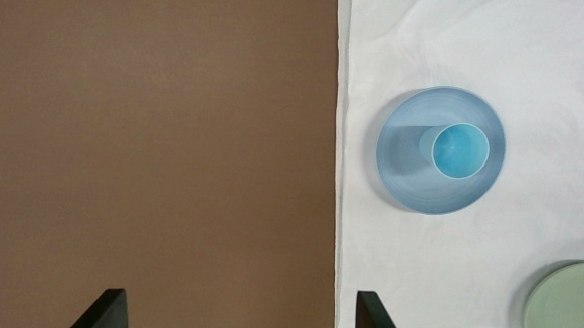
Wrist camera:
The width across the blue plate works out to 201 millimetres.
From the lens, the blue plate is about 617 millimetres away.
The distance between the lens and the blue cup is 587 millimetres.
